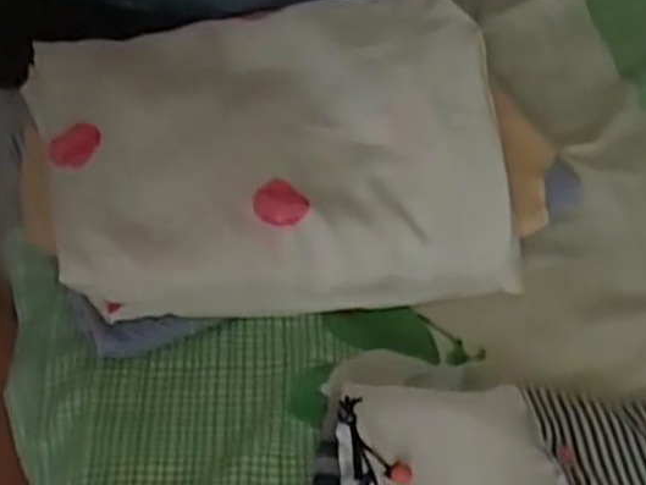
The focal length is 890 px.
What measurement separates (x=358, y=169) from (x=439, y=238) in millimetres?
61

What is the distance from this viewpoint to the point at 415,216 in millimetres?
479

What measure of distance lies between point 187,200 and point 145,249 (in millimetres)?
37

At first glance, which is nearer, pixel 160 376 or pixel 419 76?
pixel 160 376

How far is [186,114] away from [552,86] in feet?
0.940

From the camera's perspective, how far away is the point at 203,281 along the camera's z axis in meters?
0.447

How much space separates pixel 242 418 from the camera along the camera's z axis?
0.442m

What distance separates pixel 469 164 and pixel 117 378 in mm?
218

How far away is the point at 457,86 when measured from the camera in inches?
19.95

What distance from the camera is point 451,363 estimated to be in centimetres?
49.7

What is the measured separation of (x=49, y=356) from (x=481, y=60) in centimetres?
29.1

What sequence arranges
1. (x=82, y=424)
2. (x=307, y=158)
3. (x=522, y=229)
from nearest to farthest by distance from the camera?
(x=82, y=424)
(x=307, y=158)
(x=522, y=229)

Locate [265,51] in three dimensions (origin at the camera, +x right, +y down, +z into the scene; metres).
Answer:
(-0.034, -0.112, 0.526)

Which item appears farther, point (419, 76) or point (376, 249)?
point (419, 76)

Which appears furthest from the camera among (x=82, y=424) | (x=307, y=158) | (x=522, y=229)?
(x=522, y=229)

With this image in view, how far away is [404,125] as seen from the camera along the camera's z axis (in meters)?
0.508

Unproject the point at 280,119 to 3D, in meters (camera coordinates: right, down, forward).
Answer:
(-0.024, -0.069, 0.504)

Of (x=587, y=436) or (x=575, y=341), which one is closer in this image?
(x=587, y=436)

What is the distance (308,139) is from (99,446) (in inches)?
7.88

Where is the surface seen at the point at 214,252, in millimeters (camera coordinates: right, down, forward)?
(-55, 5, 449)

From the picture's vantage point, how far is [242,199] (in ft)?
1.527

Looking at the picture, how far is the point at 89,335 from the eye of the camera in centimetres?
46.6
